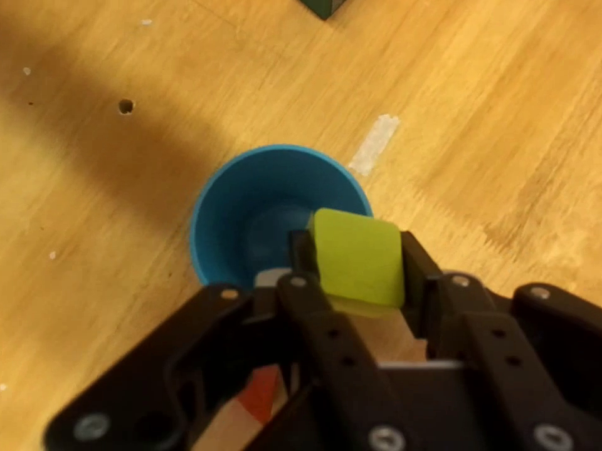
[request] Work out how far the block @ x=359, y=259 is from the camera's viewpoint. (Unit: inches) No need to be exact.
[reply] Roughly 6 inches from the viewpoint.
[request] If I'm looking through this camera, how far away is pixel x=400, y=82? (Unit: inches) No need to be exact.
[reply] Looks like 11 inches.
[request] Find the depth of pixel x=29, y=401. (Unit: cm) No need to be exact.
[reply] About 27 centimeters.
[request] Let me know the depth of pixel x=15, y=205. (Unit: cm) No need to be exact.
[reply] I'd say 29 centimeters.
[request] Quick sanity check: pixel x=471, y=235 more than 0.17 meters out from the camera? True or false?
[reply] True.
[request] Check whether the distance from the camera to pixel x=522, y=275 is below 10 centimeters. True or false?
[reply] False.
